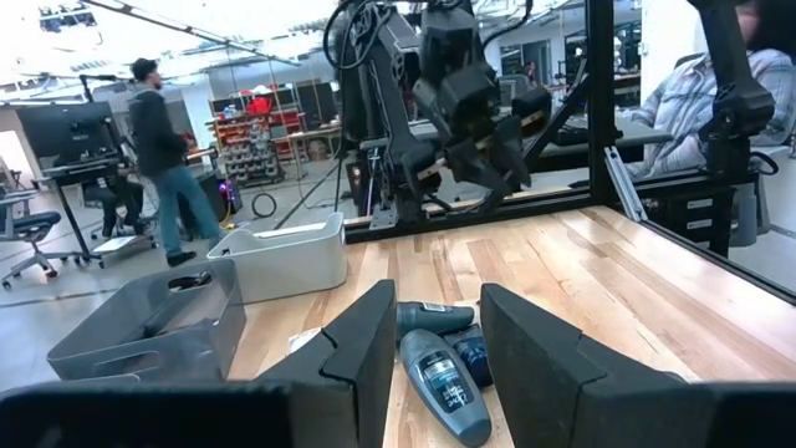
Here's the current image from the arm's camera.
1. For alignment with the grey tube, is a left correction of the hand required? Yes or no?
no
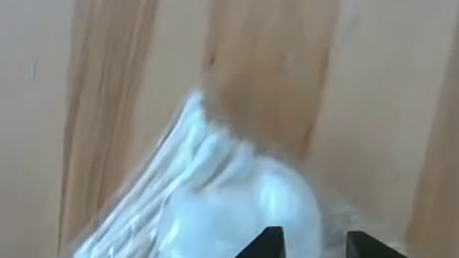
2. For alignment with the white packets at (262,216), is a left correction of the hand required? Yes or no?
yes
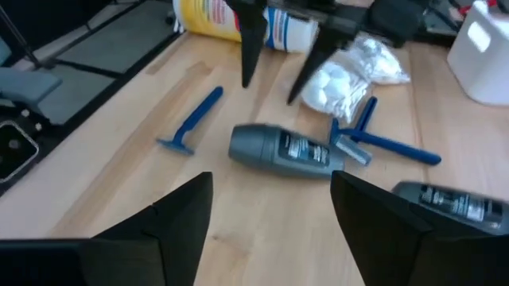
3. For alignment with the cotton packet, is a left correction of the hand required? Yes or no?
no
